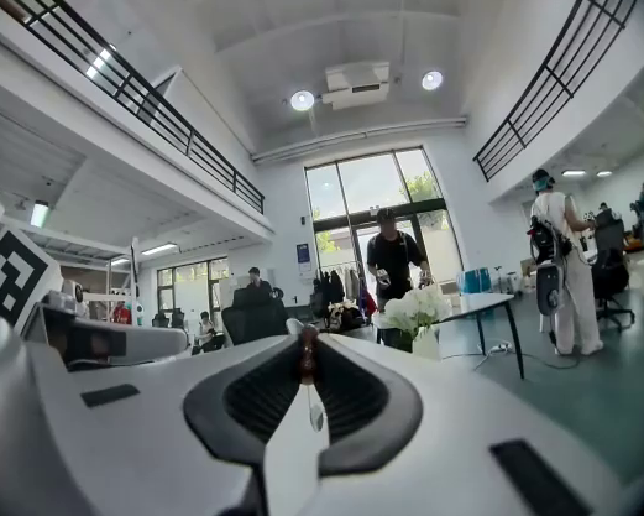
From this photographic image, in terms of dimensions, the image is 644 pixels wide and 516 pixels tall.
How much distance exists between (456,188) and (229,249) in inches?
233.06

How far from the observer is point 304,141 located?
424.2cm

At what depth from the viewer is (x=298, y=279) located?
4.212 m

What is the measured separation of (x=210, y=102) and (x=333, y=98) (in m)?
2.637

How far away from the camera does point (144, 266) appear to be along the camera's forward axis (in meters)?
4.793

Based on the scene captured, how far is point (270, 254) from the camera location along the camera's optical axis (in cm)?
440.7

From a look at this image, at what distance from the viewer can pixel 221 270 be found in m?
4.603

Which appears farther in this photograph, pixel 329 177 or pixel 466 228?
pixel 329 177

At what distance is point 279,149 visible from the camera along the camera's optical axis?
4.348 metres

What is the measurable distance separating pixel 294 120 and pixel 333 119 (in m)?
1.041

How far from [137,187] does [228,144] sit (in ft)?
7.640

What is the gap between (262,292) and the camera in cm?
152.5

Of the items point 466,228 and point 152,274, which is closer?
point 466,228

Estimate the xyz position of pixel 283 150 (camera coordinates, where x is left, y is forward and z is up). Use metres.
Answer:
(0.975, 4.379, 2.818)

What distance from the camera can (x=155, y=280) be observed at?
184.52 inches

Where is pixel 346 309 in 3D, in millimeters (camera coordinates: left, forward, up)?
(-527, 3890, -1096)
